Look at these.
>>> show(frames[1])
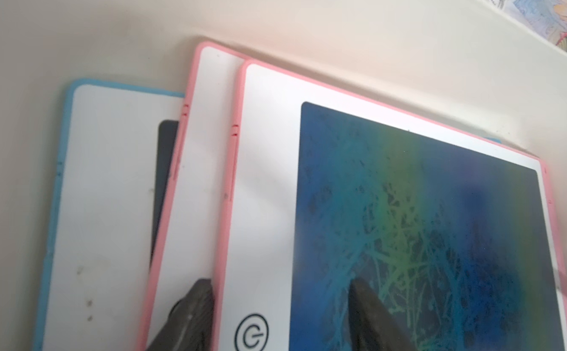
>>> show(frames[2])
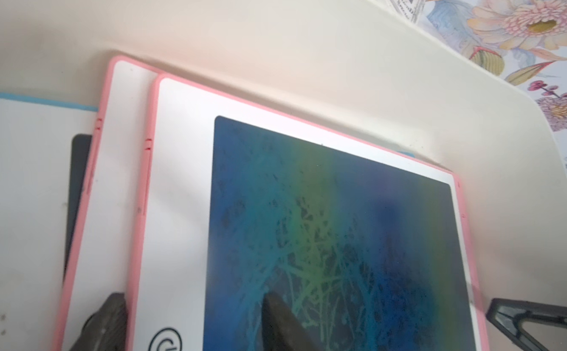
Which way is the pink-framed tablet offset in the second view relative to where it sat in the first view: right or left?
left

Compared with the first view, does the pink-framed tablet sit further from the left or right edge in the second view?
right

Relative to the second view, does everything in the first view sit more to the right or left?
right

